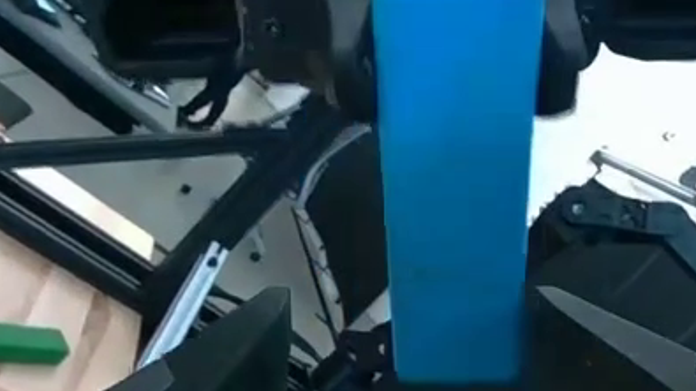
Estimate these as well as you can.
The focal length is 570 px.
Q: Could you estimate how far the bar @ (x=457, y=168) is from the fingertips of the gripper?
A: 0.032 meters
